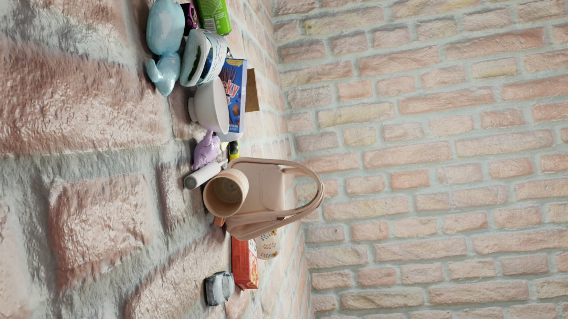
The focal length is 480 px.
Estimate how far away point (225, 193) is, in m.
0.964
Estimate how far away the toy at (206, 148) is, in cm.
96.3
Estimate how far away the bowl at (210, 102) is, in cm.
96.7
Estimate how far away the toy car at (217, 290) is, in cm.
93.7
